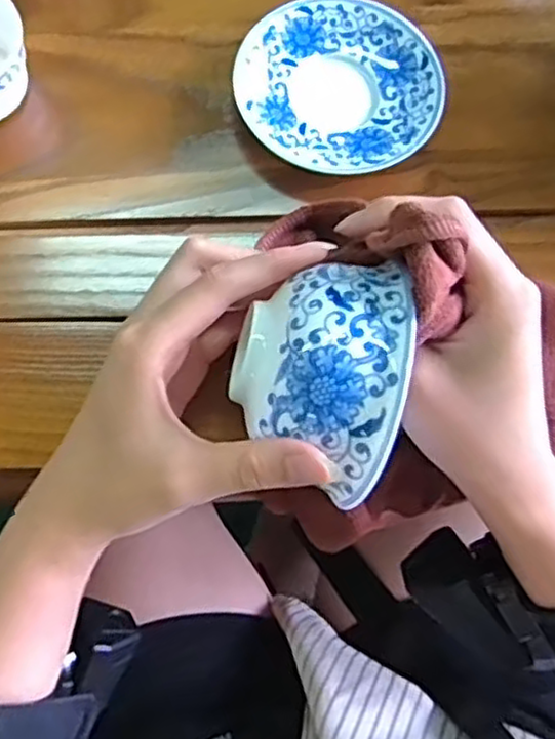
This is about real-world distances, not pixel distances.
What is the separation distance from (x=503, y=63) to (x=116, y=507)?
0.999 feet

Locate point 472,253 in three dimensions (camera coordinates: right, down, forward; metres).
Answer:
(0.070, -0.043, 0.270)

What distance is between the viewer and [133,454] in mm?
261

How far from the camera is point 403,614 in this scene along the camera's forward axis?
0.57 meters

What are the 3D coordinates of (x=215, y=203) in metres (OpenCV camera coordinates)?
(-0.031, -0.083, 0.351)

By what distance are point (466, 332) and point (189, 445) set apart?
11.1 cm

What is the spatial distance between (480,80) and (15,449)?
0.30 metres

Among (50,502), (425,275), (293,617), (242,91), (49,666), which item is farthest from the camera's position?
(293,617)

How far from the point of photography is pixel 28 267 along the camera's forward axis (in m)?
0.34

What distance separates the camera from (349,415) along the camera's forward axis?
0.24m

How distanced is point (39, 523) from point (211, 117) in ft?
0.70

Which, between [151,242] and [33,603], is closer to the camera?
[33,603]

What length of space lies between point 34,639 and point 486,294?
0.21 m

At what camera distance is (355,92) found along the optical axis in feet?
1.19

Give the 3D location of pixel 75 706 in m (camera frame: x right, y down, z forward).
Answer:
(-0.082, 0.133, 0.306)

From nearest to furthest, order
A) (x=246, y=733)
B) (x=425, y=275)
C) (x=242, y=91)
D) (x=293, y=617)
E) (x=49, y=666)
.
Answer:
(x=425, y=275), (x=49, y=666), (x=242, y=91), (x=246, y=733), (x=293, y=617)

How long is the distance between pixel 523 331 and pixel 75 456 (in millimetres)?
171

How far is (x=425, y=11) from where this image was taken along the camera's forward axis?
1.272 ft

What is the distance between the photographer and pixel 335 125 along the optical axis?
1.170ft

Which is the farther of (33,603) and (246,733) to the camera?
(246,733)

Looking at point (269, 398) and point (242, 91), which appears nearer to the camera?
point (269, 398)

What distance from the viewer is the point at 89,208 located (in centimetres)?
34.7

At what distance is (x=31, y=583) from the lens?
0.28 metres
